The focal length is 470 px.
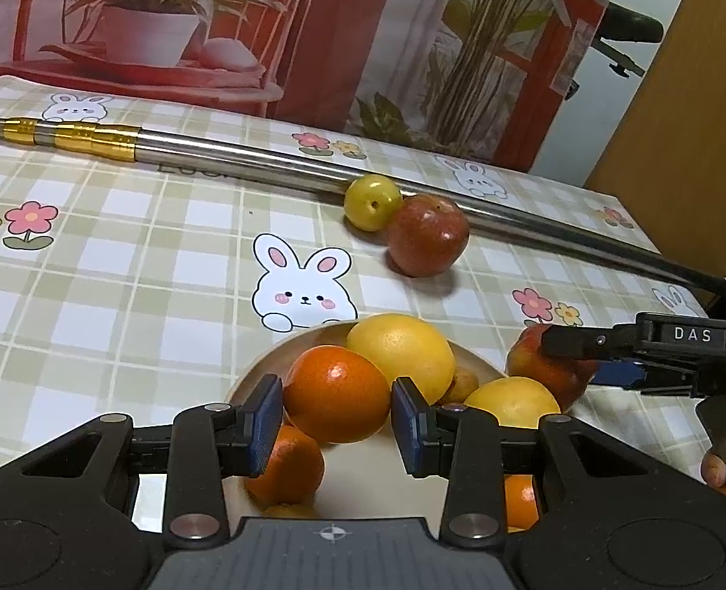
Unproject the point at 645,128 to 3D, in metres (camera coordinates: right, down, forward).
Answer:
(0.464, -0.263, 0.640)

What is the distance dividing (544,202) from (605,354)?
0.39m

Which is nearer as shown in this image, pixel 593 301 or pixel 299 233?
pixel 299 233

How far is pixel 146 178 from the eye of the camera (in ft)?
1.17

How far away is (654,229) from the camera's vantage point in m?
0.68

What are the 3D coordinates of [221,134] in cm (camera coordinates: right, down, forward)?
(-14.2, -16.1, 44.6)

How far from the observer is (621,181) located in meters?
0.70

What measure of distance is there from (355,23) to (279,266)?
1.563ft

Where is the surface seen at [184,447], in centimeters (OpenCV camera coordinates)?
(-3.4, 3.0, 8.5)

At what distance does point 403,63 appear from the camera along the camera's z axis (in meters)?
0.68

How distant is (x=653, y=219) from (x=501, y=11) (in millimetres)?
420

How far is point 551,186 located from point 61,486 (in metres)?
0.69

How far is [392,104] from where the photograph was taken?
2.402 ft

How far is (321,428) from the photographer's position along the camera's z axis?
6.01 inches

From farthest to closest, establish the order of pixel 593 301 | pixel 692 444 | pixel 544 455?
pixel 593 301 → pixel 692 444 → pixel 544 455

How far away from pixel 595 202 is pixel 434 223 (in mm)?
452

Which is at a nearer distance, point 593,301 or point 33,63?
point 593,301

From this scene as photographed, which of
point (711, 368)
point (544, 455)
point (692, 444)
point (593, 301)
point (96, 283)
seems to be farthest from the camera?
point (593, 301)

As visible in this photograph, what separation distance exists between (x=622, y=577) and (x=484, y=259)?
398 mm

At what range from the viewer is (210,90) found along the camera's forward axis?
0.64 metres

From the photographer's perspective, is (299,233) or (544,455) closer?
(544,455)

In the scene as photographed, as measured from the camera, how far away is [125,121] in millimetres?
412

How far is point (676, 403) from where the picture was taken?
370 mm
